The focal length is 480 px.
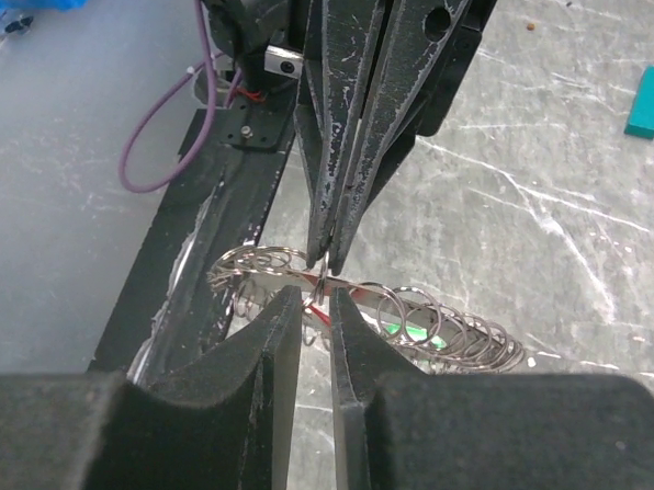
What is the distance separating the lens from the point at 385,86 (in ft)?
0.461

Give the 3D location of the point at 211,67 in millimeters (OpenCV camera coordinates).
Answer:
(-118, -181, 482)

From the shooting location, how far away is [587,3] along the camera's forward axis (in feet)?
1.676

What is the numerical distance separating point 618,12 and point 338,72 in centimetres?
50.9

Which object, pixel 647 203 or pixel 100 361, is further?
pixel 100 361

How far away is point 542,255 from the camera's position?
0.402 m

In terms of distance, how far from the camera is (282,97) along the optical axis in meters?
0.522

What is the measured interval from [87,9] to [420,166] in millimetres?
563

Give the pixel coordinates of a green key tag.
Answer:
(419, 334)

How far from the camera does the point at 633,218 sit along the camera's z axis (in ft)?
1.313

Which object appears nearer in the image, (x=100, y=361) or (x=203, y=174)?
(x=100, y=361)

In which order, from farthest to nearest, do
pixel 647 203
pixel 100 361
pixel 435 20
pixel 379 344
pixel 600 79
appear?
1. pixel 600 79
2. pixel 100 361
3. pixel 647 203
4. pixel 435 20
5. pixel 379 344

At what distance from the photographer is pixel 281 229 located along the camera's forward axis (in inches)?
18.33

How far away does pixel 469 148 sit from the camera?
0.462 metres

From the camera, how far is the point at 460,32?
0.165 metres

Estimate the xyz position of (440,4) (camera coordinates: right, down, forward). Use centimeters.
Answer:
(3.3, -6.9, 13.6)

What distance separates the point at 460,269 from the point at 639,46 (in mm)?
307

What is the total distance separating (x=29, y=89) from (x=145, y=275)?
368mm
